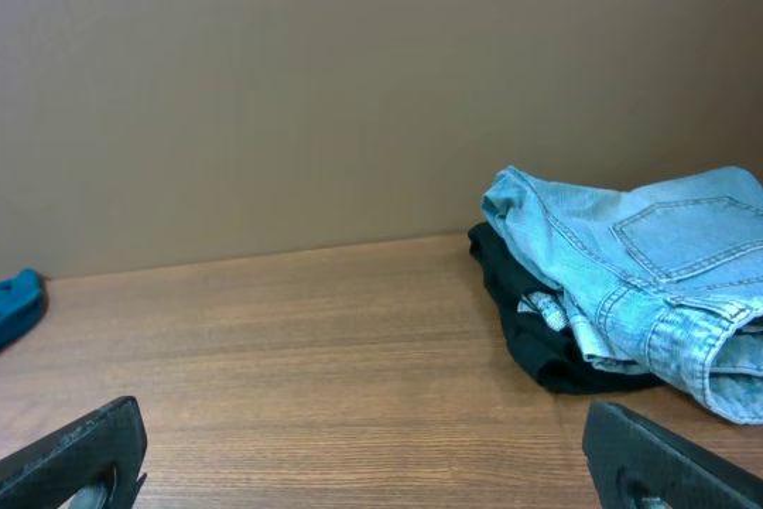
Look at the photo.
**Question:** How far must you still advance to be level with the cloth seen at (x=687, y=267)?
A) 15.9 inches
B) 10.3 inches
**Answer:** B

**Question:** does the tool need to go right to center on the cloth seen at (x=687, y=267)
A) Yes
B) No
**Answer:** A

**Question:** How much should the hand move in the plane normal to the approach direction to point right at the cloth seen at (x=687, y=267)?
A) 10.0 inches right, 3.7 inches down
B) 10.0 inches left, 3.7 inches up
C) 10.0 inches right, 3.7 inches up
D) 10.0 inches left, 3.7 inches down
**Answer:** A

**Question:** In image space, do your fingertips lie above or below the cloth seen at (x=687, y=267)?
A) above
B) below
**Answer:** B

